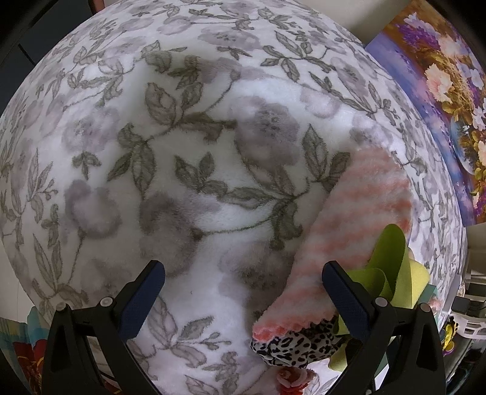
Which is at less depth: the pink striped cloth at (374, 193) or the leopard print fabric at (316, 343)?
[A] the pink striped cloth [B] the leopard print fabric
[B] the leopard print fabric
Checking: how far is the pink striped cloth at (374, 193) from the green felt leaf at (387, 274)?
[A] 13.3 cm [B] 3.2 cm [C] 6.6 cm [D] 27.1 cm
[C] 6.6 cm
